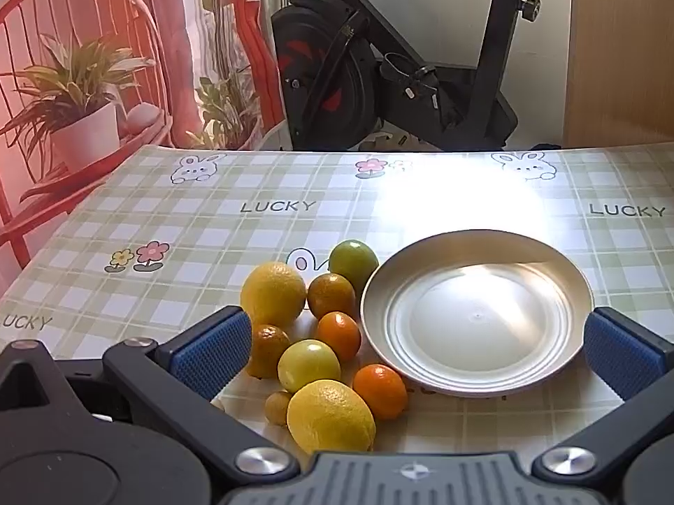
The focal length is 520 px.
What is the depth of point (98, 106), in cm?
77.2
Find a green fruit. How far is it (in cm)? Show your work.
Position in the image: (350, 259)
Edge pixels: (336, 246), (368, 278)
Size in pixels = sqrt((368 - 336)^2 + (278 - 246)^2) = 45 px
Physical size: about 4.0 cm
Depth = focal length * physical size / size in pixels = 520 * 4.0 / 45 = 46.2 cm
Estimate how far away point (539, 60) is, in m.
1.46
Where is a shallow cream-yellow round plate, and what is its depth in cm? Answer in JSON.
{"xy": [475, 313], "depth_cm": 43.5}
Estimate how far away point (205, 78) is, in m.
1.09
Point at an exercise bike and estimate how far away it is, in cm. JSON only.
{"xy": [350, 70], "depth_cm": 138.8}
